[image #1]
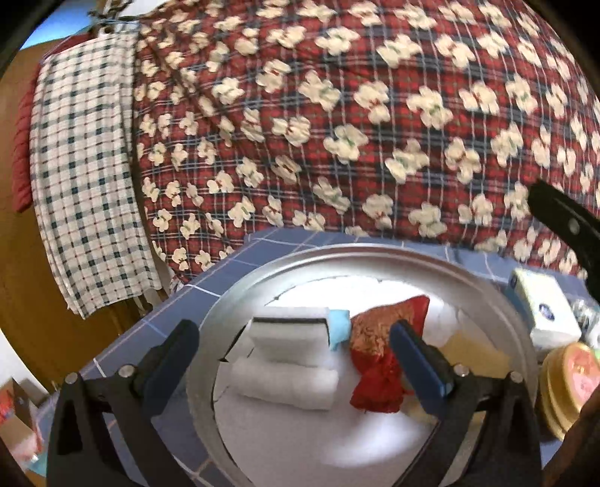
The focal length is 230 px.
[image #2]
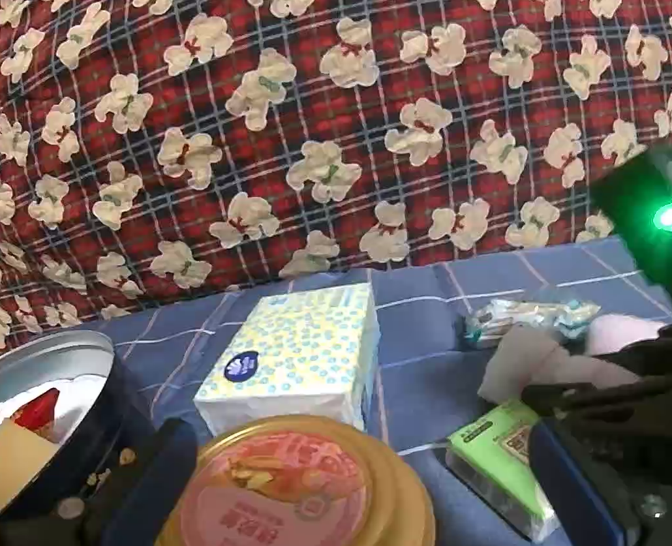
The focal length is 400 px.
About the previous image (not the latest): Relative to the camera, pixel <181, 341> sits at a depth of 86 millimetres.
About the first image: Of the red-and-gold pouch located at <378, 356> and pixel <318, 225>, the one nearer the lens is the red-and-gold pouch located at <378, 356>.
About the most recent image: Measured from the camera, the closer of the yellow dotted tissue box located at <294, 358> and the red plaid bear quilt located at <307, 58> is the yellow dotted tissue box.
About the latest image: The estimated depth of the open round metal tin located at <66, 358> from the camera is 308 millimetres.
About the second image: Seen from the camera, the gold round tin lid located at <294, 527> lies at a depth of 118 millimetres.
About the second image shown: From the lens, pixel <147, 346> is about 394 millimetres away.
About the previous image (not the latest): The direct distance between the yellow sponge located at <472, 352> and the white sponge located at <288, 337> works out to 132 millimetres.
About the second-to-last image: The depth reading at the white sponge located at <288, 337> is 151 millimetres.
